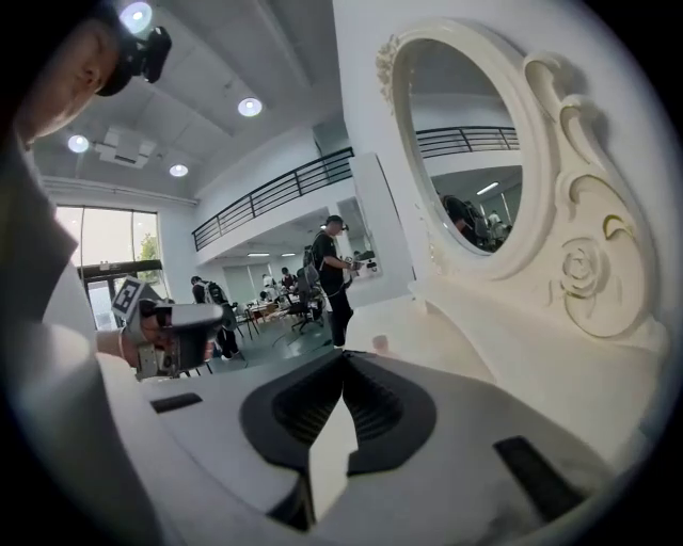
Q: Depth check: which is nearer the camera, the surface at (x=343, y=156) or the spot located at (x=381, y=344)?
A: The spot located at (x=381, y=344)
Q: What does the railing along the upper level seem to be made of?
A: It seems to be made of black-painted metal.
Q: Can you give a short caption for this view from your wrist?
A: Gripper at a white dressing table in a busy workspace
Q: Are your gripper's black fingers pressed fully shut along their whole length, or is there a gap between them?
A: There is a gap between the fingers, though their tips are close together or touching.
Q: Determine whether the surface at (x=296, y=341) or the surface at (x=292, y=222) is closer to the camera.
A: The surface at (x=296, y=341)
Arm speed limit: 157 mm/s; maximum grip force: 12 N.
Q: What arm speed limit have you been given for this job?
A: 157 mm/s
